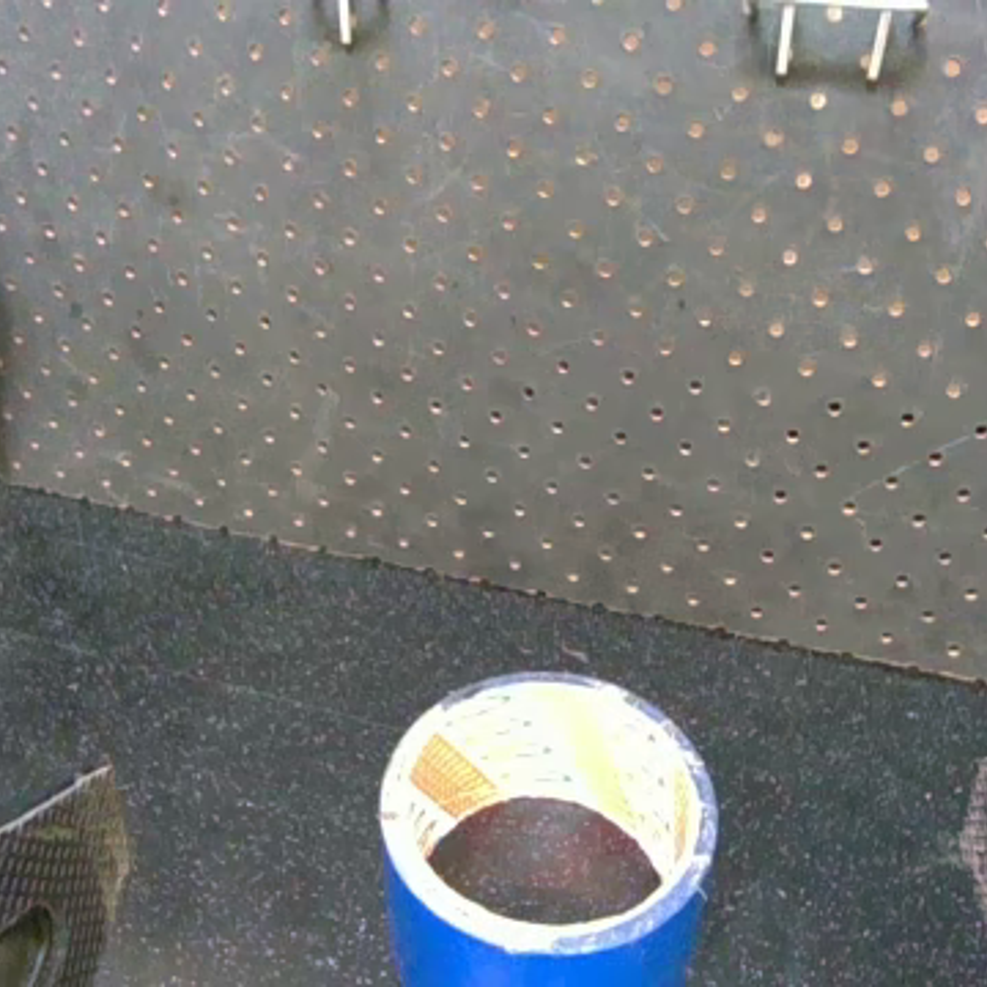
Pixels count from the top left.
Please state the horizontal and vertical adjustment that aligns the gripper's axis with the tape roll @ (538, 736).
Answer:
Left 0.6 centimetres, then down 12.6 centimetres.
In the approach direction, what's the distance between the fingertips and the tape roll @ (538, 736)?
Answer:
About 14.2 centimetres.
